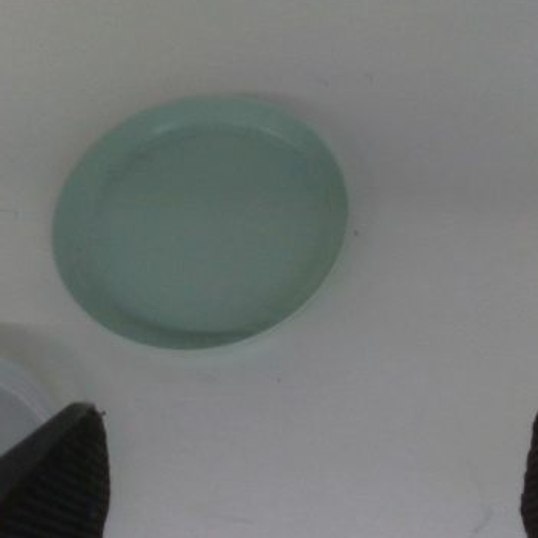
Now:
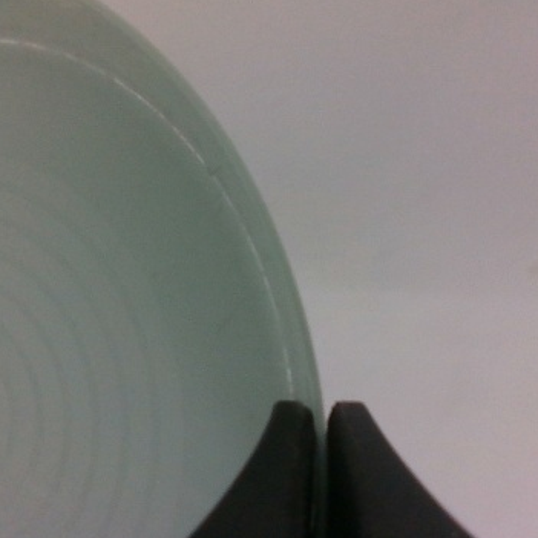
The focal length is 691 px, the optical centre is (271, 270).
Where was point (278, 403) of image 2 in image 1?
on the gripper
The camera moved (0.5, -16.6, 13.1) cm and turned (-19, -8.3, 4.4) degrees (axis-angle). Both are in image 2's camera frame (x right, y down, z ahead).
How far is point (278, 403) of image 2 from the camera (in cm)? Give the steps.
Same point in image 1: it moves with the camera, so can't triangulate
Depth by eye: about 11.8 cm
